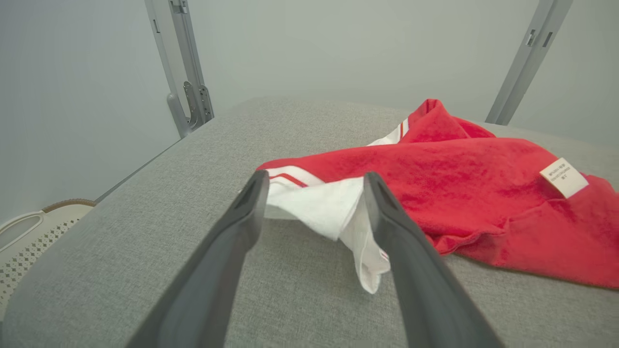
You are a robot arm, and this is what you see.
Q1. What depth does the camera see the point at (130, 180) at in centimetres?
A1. 29.0 cm

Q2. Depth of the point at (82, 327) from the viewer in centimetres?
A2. 16.0 cm

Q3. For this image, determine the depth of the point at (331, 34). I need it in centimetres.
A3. 66.7 cm

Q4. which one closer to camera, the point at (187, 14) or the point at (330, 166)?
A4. the point at (330, 166)

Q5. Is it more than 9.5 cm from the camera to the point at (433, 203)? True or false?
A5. true

